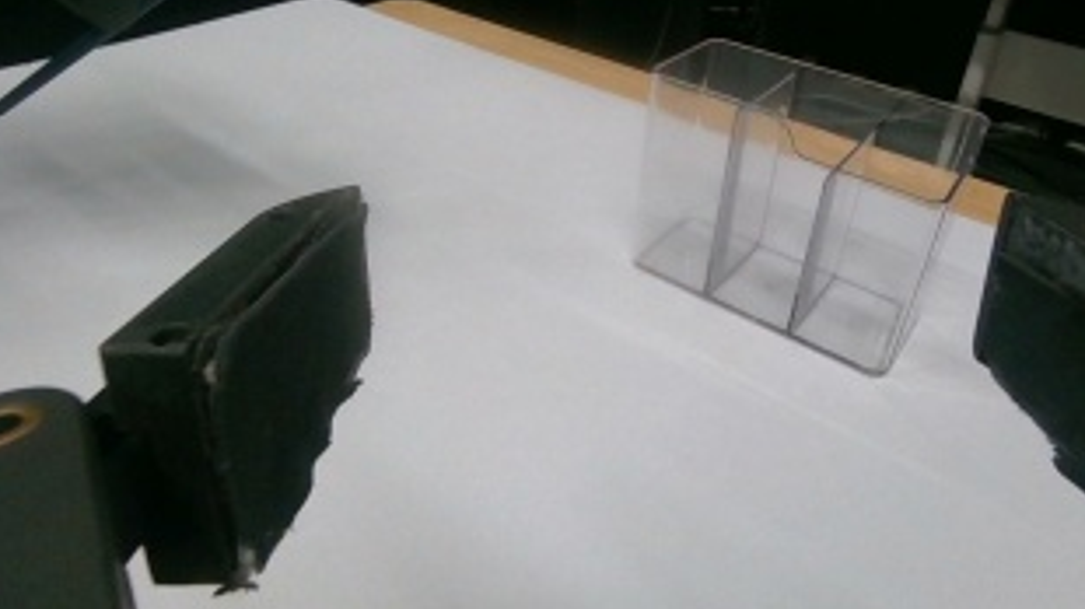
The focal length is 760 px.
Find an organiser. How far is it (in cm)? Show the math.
Pixel: (806, 162)
Opposite edges: (649, 138), (937, 248)
Size in the image = √((937 - 649)² + (248 - 138)²) = 308 px
Physical size ≈ 12.5 cm
Depth = focal length × physical size / size in the image = 760 × 12.5 / 308 = 30.8 cm
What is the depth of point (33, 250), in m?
0.351
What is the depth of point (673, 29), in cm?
168.0
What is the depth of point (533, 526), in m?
0.247
